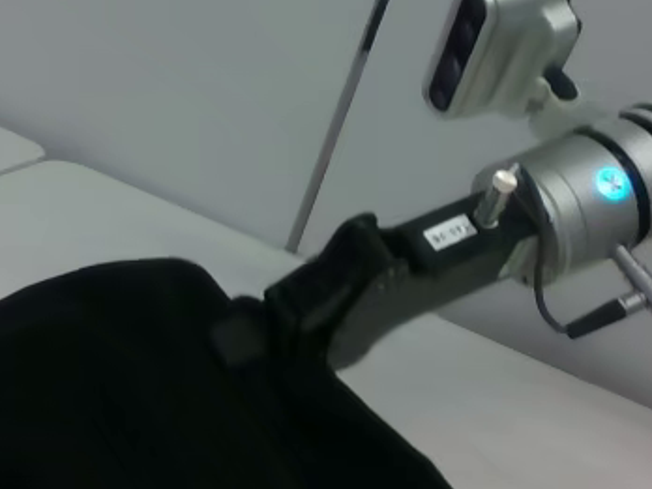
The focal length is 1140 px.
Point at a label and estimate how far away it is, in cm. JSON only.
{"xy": [458, 227], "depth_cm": 50.1}
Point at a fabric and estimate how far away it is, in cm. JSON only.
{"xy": [68, 422], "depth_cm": 45.5}
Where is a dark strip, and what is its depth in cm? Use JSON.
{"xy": [637, 118], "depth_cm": 51.5}
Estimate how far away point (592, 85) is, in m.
0.782
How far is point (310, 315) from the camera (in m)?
0.493
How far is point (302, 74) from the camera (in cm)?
84.6
